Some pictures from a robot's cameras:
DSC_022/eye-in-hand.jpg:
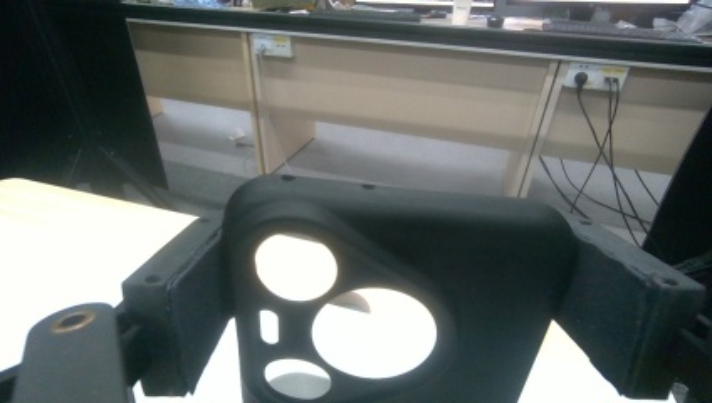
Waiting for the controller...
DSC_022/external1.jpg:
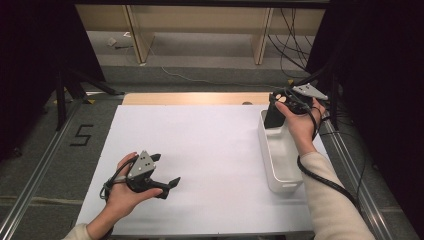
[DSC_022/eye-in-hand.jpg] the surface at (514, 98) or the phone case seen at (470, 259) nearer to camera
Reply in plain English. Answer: Between the surface at (514, 98) and the phone case seen at (470, 259), the lens is nearest to the phone case seen at (470, 259).
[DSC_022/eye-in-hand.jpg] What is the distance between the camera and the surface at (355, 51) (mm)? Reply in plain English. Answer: By my estimate, the surface at (355, 51) is 1400 mm from the camera.
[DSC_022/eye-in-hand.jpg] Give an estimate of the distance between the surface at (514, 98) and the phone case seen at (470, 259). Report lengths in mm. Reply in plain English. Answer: The real-world distance between the surface at (514, 98) and the phone case seen at (470, 259) is approximately 1428 mm.
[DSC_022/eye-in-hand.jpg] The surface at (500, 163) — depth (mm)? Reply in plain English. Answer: The distance between the camera and the surface at (500, 163) comes out to 2031 mm.
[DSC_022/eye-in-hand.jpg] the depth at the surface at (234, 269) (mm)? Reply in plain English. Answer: Along the camera's viewing axis, the surface at (234, 269) is 85 mm out.
